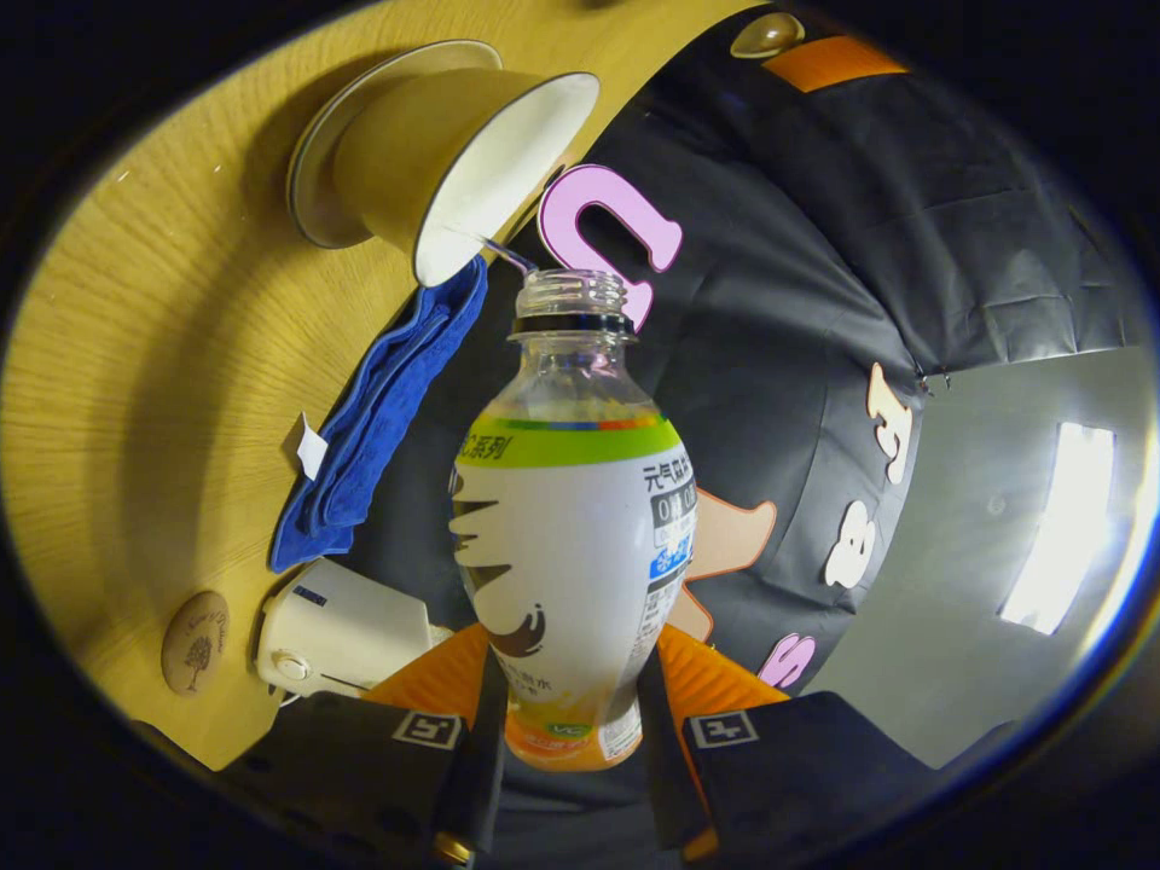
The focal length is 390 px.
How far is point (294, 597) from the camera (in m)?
0.25
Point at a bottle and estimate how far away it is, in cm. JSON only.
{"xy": [573, 475], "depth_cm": 7.2}
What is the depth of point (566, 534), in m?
0.07
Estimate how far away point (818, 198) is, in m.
0.47
